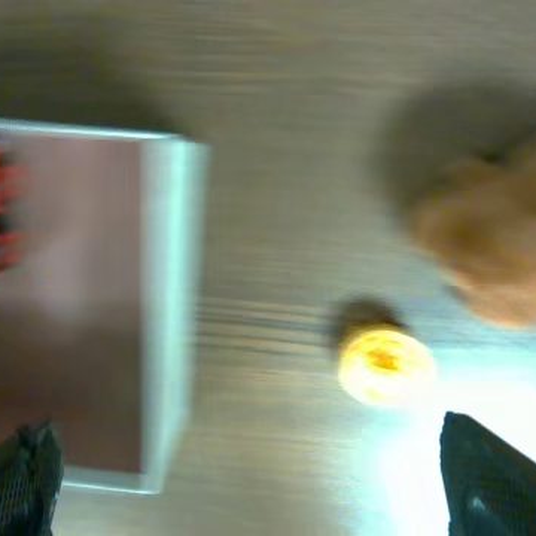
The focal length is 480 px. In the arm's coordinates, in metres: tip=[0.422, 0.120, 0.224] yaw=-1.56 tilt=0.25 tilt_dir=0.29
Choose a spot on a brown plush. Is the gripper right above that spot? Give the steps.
Brown plush: pixel (532, 224)
Spot straight below the gripper: (265, 252)
Offset right in the image ≈ 0.138 m
Offset up in the image ≈ 0.027 m
Image right, in the arm's axes = (cos(yaw), sin(yaw)) = (cos(-1.56), sin(-1.56)) = (0.011, -1.000)
Image up, in the arm's axes = (-sin(yaw), cos(yaw)) = (1.000, 0.011)
Move = offset right × image right + offset up × image up = 0.138 × (0.011, -1.000) + 0.027 × (1.000, 0.011) = (0.029, -0.138) m
New position = tip + move = (0.422, 0.120) + (0.029, -0.138) = (0.451, -0.018) m
Distance to move = √(0.029² + (-0.138)²) = 0.141 m
Lined up (within 0.02 m)? 0.141 ≥ 0.02, so no
